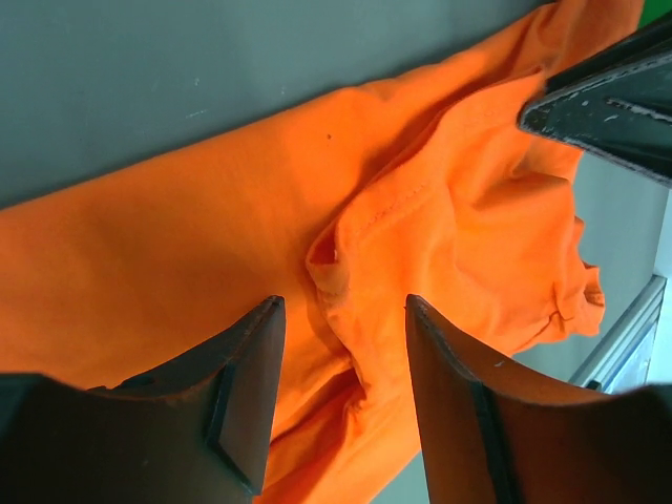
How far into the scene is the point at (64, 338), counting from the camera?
0.113 meters

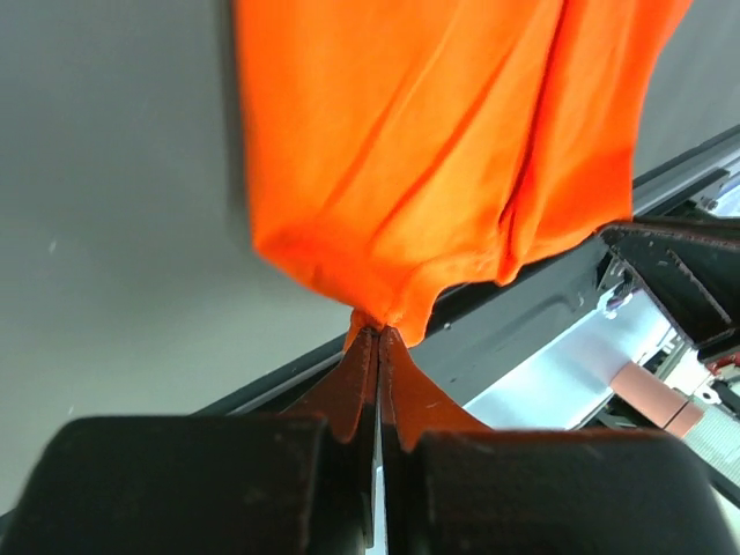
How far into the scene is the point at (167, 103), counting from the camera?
0.106 meters

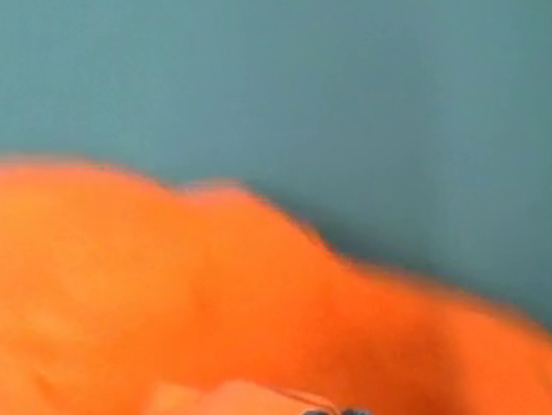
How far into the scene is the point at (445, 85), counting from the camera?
0.430 meters

